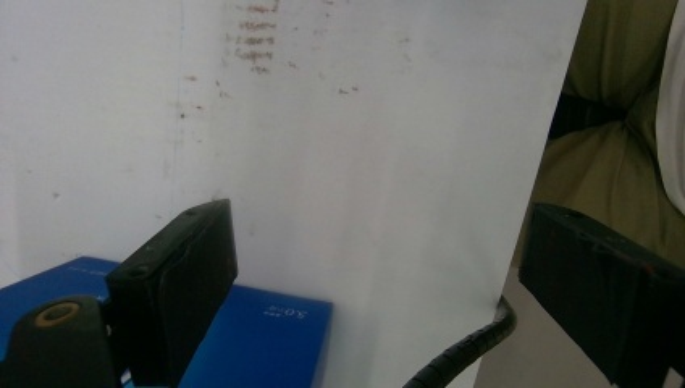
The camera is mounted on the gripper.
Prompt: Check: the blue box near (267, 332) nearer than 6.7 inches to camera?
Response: no

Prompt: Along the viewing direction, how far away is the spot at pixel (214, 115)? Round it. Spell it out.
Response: eleven inches

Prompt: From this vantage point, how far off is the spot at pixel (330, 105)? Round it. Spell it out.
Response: eleven inches

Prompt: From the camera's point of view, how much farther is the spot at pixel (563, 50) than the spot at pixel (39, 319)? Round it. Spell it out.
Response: eight inches

